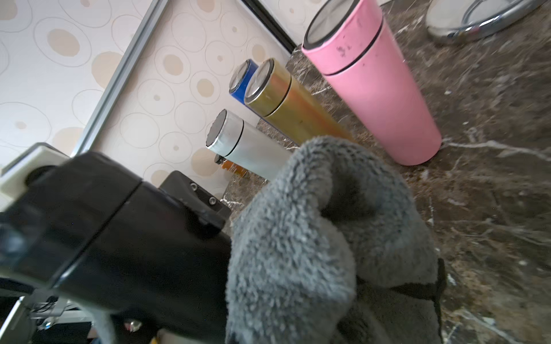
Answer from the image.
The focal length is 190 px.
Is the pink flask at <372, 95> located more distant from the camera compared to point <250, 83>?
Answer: no
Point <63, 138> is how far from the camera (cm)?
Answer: 53.0 cm
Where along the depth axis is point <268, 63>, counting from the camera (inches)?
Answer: 9.3 in
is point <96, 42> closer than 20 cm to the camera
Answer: no
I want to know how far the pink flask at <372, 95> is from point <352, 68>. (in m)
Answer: 0.037 m
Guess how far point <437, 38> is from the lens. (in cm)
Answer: 31.1 cm
